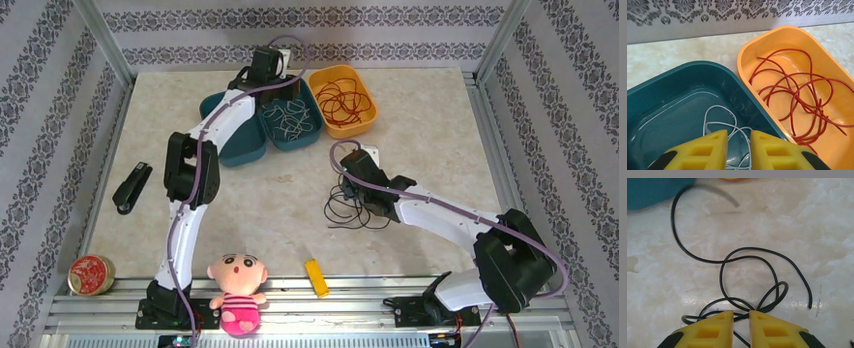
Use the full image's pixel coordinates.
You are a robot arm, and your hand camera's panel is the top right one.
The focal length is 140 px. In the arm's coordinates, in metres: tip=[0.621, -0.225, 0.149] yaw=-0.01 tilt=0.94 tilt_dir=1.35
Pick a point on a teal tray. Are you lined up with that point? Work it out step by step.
Teal tray: at (697, 65)
Spot straight below the gripper: (716, 145)
Error right in the picture ≈ -0.037 m
Error up in the picture ≈ 0.086 m
Picture right, in the arm's axes = (cos(yaw), sin(yaw)) = (cos(-0.01), sin(-0.01)) = (1.000, -0.010)
Picture up, in the arm's axes = (-sin(yaw), cos(yaw)) = (0.010, 1.000)
Move = error right × picture right + error up × picture up = -0.037 × (1.000, -0.010) + 0.086 × (0.010, 1.000) = (-0.036, 0.086) m
New position = tip + move = (0.621, -0.225) + (-0.036, 0.086) = (0.585, -0.139) m
Distance to move = √((-0.036)² + 0.086²) = 0.093 m
Lined up (within 0.02 m)? 0.093 ≥ 0.02, so no
